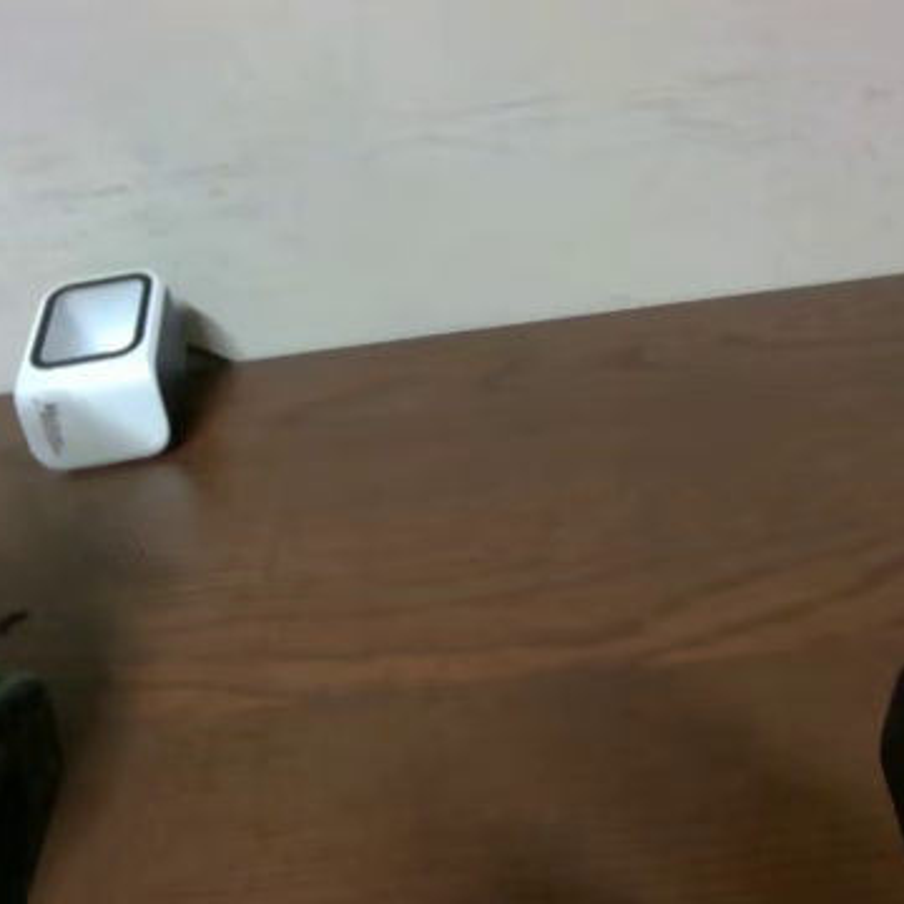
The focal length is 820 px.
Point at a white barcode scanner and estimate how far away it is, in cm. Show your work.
Pixel: (104, 360)
Edge pixels: (15, 385), (183, 357)
Apparent size = sqrt((183 - 15)^2 + (385 - 357)^2) = 170 px
Real size ≈ 10.1 cm
Depth = focal length * real size / apparent size = 820 * 10.1 / 170 = 48.7 cm
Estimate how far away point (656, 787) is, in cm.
26.5
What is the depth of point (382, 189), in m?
0.553
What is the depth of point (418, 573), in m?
0.377
